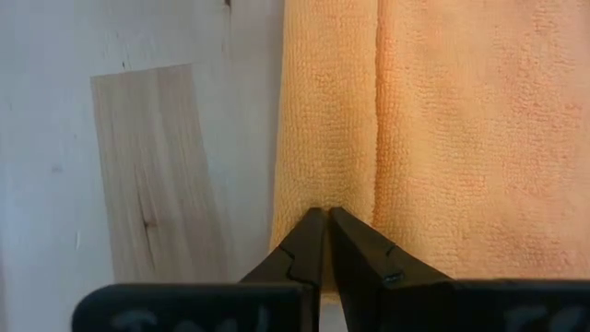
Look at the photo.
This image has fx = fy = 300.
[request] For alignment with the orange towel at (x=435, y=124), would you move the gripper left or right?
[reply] right
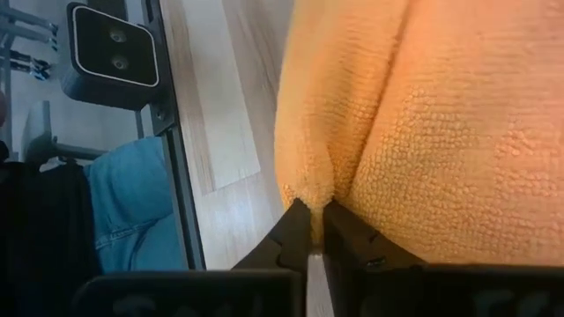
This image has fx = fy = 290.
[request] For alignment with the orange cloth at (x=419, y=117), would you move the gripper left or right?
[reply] right
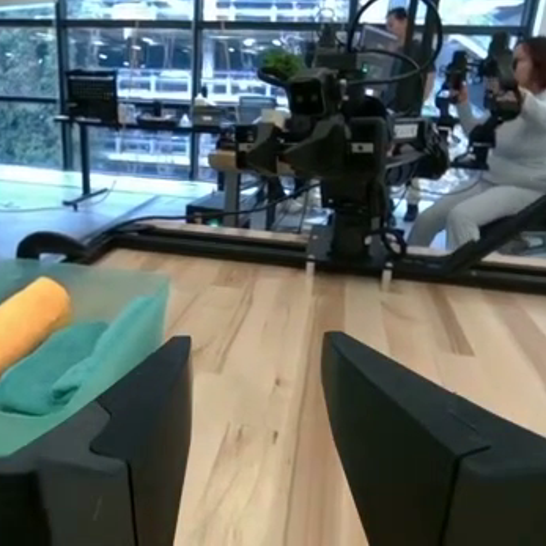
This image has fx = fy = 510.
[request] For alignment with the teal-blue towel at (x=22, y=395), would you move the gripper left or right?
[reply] left
